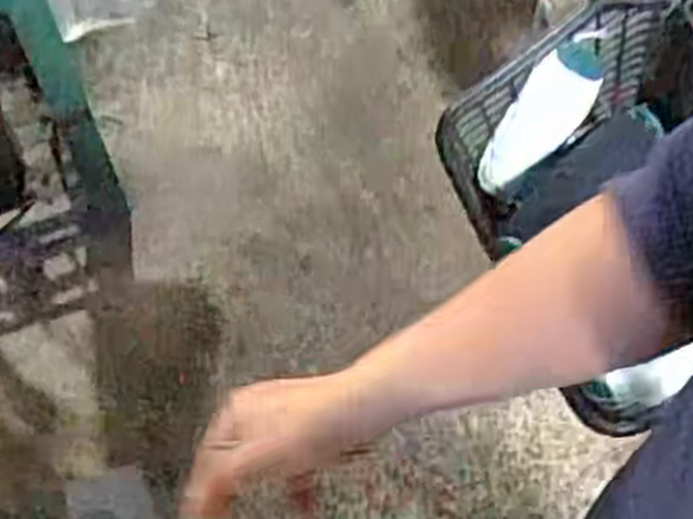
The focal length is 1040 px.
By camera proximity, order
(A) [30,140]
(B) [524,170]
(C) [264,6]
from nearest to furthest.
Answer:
(B) [524,170] → (A) [30,140] → (C) [264,6]

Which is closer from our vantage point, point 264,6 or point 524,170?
point 524,170

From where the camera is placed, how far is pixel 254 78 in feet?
5.541

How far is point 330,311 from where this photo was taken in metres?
1.452

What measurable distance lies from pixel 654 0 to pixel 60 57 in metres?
0.750

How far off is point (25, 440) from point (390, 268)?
1.838 ft

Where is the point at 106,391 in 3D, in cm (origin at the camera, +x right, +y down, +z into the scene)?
(-34.1, 18.9, 147.9)

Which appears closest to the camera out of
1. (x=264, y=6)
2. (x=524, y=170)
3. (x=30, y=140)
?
(x=524, y=170)

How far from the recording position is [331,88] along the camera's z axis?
1.494m

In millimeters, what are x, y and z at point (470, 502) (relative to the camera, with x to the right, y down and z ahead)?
(166, 328, 1369)

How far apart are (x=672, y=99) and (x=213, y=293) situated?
33.09 inches

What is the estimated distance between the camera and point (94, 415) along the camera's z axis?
145.8 centimetres

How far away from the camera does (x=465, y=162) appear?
95.4 cm

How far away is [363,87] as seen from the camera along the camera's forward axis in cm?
151.4

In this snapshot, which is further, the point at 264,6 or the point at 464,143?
the point at 264,6

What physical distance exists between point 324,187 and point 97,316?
38.0 cm

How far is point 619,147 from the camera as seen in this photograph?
2.943ft

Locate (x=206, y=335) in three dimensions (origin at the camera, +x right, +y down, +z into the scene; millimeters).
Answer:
(-207, 114, 1542)

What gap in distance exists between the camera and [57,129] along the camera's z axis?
1.414m

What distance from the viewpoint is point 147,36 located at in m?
1.632

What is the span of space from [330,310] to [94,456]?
38.4 cm

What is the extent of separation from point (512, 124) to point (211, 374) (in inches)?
25.17
